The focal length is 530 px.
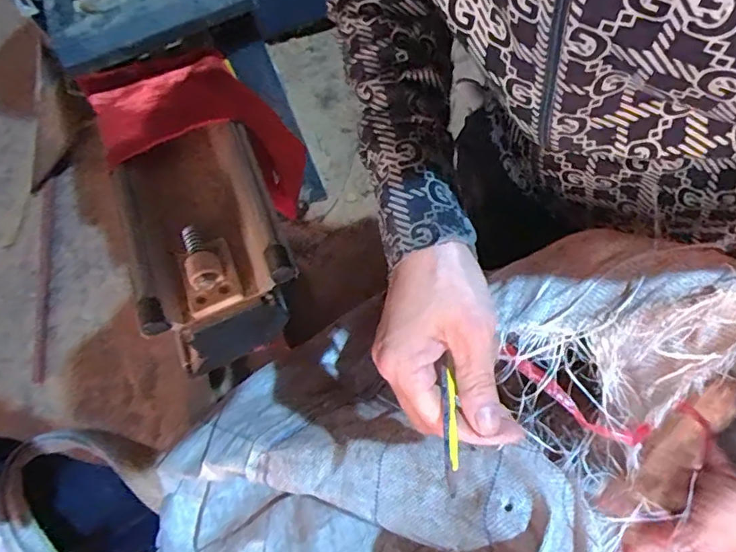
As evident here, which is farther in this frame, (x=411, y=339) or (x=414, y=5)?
(x=414, y=5)

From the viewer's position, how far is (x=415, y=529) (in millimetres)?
399

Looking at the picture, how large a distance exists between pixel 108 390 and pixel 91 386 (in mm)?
44

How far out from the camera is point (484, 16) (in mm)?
240

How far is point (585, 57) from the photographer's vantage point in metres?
0.21

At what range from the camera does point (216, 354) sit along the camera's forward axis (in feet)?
1.84

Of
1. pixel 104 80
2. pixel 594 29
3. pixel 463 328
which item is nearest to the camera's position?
pixel 594 29

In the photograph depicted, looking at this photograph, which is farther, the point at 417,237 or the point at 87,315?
the point at 87,315

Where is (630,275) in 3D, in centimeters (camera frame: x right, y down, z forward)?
(15.8, 0.0, 31.2)

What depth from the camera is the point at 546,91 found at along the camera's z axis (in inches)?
9.61

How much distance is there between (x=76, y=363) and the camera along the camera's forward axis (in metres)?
1.33

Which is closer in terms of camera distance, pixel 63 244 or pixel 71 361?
pixel 71 361

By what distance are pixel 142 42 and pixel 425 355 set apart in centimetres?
50.3

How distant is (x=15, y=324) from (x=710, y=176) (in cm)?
161.9

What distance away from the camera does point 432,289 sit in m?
0.28

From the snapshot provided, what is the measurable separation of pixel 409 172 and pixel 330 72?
1.40m

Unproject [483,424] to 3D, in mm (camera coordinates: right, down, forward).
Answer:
(63, 81, 287)

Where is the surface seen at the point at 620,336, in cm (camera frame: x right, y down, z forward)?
(14.0, 3.4, 28.8)

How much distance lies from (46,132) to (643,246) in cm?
161.9

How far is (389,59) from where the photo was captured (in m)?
0.33

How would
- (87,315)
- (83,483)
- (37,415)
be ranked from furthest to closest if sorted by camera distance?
(87,315)
(37,415)
(83,483)

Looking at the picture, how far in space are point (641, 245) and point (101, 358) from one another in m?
1.30

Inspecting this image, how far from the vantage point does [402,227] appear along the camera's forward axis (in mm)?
297
